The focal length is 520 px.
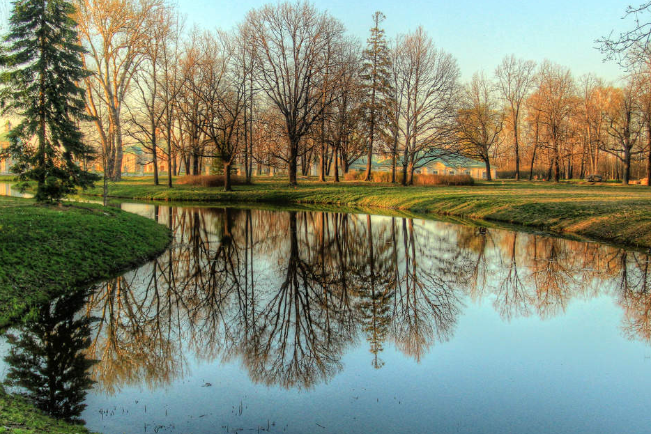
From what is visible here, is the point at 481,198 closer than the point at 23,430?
No

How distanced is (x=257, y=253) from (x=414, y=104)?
111 feet

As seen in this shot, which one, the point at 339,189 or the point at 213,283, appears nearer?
the point at 213,283

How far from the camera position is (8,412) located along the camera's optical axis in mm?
6032

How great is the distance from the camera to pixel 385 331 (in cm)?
1069

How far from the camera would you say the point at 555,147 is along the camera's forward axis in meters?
55.5

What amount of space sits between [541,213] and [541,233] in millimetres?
4083

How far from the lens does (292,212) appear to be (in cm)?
3517

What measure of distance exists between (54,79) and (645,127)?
2188 inches

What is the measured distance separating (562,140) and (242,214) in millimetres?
41479

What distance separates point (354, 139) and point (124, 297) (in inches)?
1717

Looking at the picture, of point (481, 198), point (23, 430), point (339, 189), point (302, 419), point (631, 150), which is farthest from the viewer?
point (631, 150)

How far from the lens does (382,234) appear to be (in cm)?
2498

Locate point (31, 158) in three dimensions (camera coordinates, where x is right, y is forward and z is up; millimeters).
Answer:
(-12955, 22317, 2582)

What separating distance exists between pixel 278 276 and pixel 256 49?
33.3m

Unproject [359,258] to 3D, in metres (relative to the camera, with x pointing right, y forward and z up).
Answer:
(1.21, 18.79, -1.49)

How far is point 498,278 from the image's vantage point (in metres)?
15.5

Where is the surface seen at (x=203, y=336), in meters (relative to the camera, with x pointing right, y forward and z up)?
(-2.45, 10.22, -2.37)

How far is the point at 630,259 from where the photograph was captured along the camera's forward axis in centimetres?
1769

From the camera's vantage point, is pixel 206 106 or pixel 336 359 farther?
pixel 206 106

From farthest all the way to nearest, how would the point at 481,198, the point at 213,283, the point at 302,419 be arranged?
the point at 481,198, the point at 213,283, the point at 302,419

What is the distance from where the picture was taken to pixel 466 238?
77.5ft

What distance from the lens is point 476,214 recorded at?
3316cm
